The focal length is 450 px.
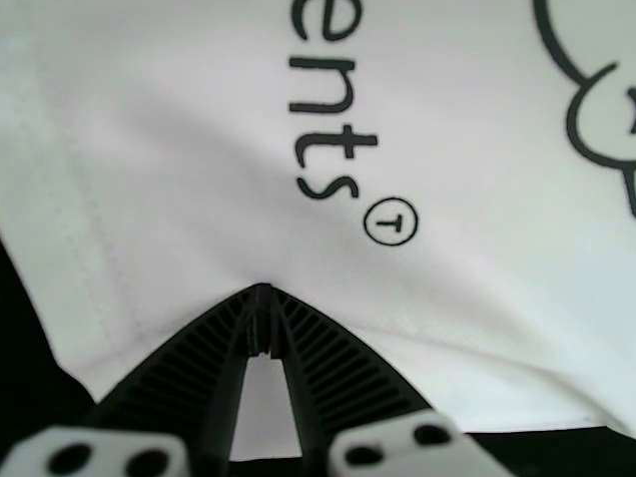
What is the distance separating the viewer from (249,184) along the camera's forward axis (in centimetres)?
12.4

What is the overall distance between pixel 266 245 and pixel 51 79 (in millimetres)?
72

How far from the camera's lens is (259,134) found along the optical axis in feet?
0.366

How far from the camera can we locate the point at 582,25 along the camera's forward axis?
11.0 centimetres

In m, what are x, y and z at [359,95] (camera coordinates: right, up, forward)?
(0.010, 0.036, 0.115)

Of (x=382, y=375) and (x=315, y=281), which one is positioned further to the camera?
(x=315, y=281)

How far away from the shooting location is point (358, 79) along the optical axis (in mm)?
116

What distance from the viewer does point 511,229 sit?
0.452 ft

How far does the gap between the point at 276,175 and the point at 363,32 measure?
0.135ft

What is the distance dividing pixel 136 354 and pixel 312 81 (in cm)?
10.1

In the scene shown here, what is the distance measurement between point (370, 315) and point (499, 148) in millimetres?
63

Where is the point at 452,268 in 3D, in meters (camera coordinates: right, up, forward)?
(0.040, -0.009, 0.138)

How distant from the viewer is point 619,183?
0.129 metres

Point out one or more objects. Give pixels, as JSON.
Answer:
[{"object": "white shirt", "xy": [198, 118]}]

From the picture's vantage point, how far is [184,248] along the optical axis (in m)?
0.139

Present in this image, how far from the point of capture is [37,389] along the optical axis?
0.143 meters

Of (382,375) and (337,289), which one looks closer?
(382,375)
